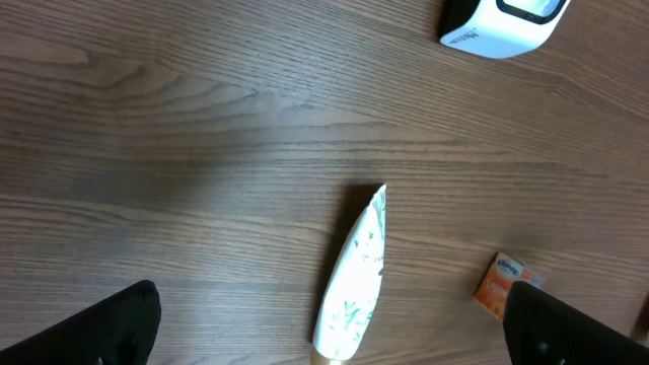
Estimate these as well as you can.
The approach-axis offset between the TCP and the packet is 25.7cm.
The scanner sits 30.2cm from the gripper's fingertips.
The tube lies roughly 23.9cm from the fingertips.
Horizontally, the packet is offset from the gripper to the right.
